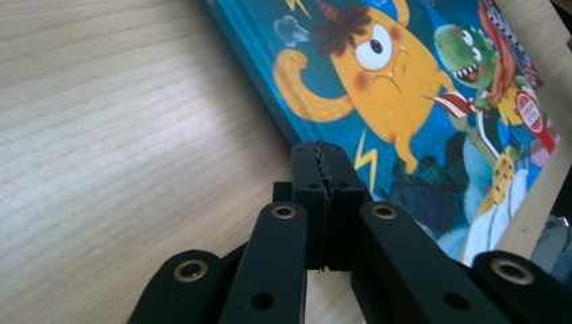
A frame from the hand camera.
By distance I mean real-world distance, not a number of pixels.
Quick check: how far is the point at 538,189 from the point at 3,149?
Answer:
34.9 cm
How far back from the lens is the point at 109,209?
Answer:
Around 10.5 cm.
How do the point at 538,189 and the point at 34,273 compare, which is closer to the camera?
Answer:
Pretty sure it's the point at 34,273.
which is deeper the point at 250,20 or the point at 320,246
Answer:
The point at 250,20.
